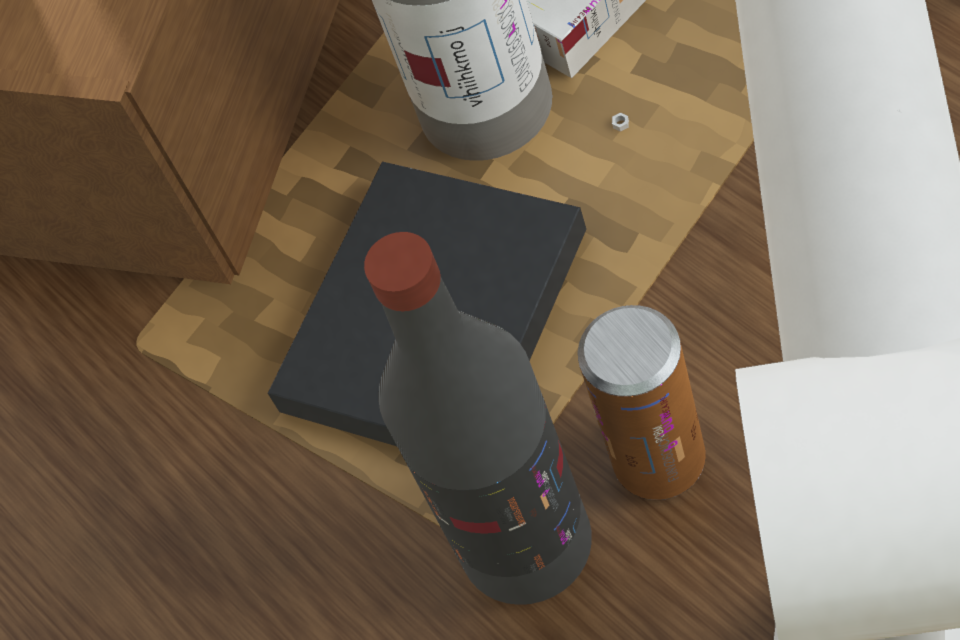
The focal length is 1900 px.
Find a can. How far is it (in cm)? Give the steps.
Position in the image: (643, 401)
Opposite edges: (595, 414), (691, 390)
Span in pixels = √((691 − 595)² + (414 − 390)²) = 99 px
Real span ≈ 5.2 cm
Distance = focal length × real span ÷ span in pixels = 1900 × 5.2 ÷ 99 = 99.8 cm
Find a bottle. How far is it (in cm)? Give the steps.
Position in the image: (476, 433)
Opposite edges: (397, 445), (539, 388)
Span in pixels = √((539 − 397)² + (445 − 388)²) = 153 px
Real span ≈ 7.4 cm
Distance = focal length × real span ÷ span in pixels = 1900 × 7.4 ÷ 153 = 91.9 cm
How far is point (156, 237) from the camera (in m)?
1.17
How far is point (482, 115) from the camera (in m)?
1.17
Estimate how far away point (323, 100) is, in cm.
126.5
